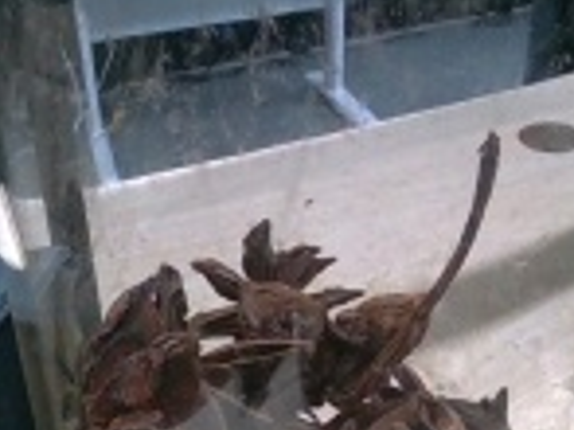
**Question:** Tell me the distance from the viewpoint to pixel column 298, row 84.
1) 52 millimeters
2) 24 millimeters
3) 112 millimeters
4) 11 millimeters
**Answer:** 1

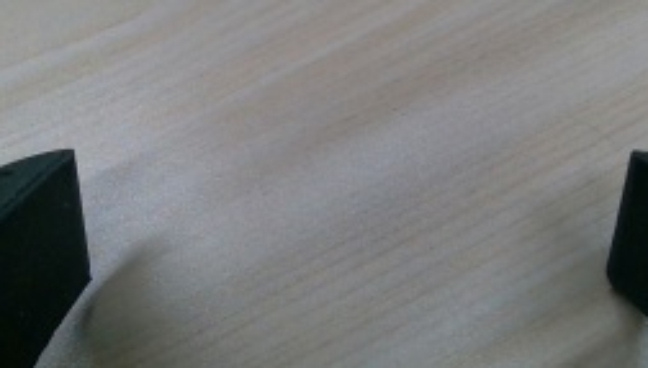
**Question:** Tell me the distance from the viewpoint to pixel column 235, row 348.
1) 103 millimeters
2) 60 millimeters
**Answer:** 1

